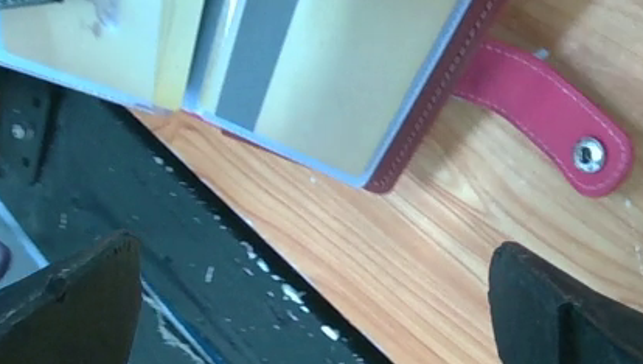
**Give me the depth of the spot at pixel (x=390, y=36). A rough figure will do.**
The camera is 17 cm from the spot at pixel (x=390, y=36).

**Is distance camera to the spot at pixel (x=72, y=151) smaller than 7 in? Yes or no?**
No

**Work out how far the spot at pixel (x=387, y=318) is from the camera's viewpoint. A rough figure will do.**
25 cm from the camera.

